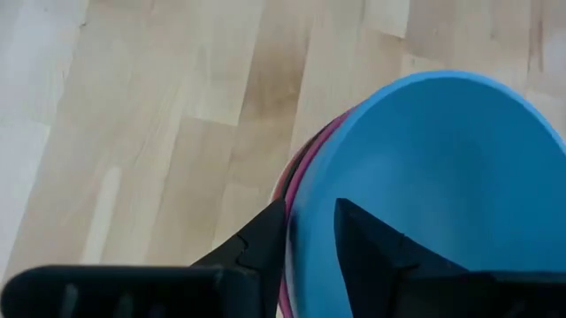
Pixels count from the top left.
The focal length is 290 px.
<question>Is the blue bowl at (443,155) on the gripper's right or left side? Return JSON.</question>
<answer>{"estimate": "right"}</answer>
